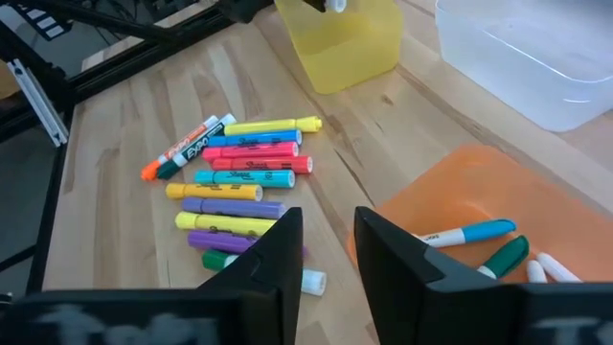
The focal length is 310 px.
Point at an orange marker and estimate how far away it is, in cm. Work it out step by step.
Position in the image: (149, 171)
Edge pixels: (142, 179), (212, 116)
Apparent size = √((212 - 142)² + (179 - 116)²) = 94 px
True size ≈ 11.9 cm
Depth = focal length × true size / apparent size = 310 × 11.9 / 94 = 39.2 cm
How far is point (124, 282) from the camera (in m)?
0.326
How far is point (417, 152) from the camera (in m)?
0.315
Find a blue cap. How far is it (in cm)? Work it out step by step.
Position in the image: (480, 231)
Edge pixels: (464, 235), (514, 224)
Apparent size = √((514 - 464)² + (235 - 224)²) = 51 px
True size ≈ 3.8 cm
Depth = focal length × true size / apparent size = 310 × 3.8 / 51 = 23.1 cm
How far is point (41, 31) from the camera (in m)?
1.459
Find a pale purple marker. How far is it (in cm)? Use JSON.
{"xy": [269, 210], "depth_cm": 30.8}
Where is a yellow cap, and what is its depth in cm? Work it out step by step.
Position in the image: (309, 124)
Edge pixels: (296, 124), (322, 124)
Apparent size = 322 - 296 = 26 px
True size ≈ 3.0 cm
Depth = focal length × true size / apparent size = 310 × 3.0 / 26 = 35.8 cm
